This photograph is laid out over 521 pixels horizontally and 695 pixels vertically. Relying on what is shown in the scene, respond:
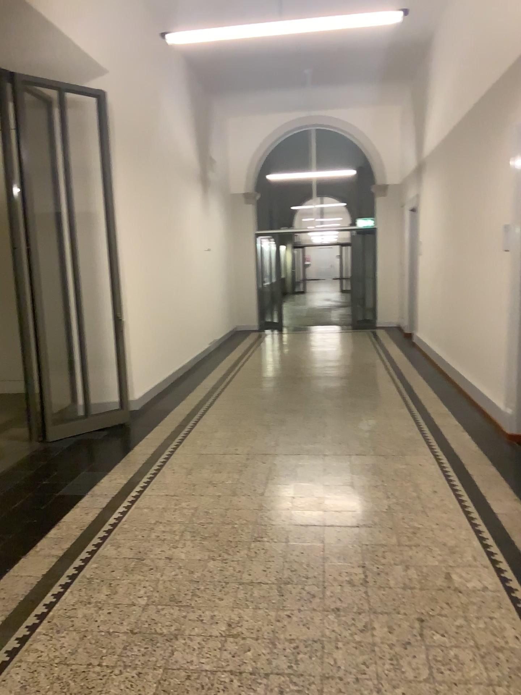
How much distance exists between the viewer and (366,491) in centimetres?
374

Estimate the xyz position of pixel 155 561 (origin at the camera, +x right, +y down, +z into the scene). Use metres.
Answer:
(-0.54, 1.14, 2.95)

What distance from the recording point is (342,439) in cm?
478

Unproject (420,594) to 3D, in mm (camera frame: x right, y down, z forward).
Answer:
(725, 1145, 2590)

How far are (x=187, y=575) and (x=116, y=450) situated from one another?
6.82 feet

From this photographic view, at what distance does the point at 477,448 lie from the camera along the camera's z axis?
4.42m

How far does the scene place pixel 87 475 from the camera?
4188 millimetres

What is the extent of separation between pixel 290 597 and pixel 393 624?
1.53ft

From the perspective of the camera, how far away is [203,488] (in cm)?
387

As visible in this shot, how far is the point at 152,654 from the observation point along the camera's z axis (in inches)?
89.4

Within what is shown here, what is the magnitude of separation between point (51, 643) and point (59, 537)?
0.94m

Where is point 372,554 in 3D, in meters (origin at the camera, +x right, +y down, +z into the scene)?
(0.58, 1.10, 2.95)

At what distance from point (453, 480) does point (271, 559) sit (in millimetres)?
1539

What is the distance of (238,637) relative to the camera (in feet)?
7.68

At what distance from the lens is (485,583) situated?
8.73ft

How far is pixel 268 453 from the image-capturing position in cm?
452
